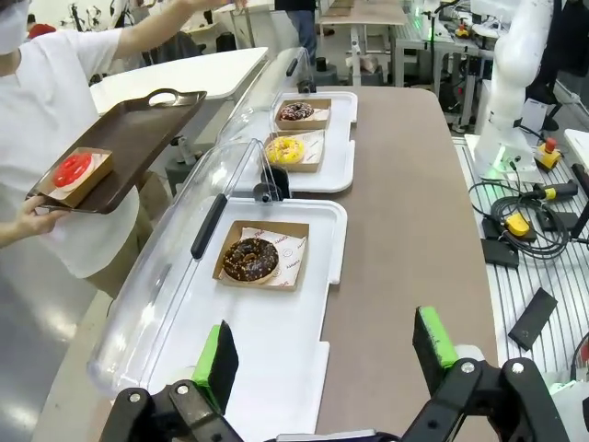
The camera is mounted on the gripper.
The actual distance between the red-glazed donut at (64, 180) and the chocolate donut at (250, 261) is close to 14.3in.
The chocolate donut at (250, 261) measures 3.5in across.
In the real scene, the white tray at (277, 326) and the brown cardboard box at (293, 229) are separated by 7.2in, point to point.
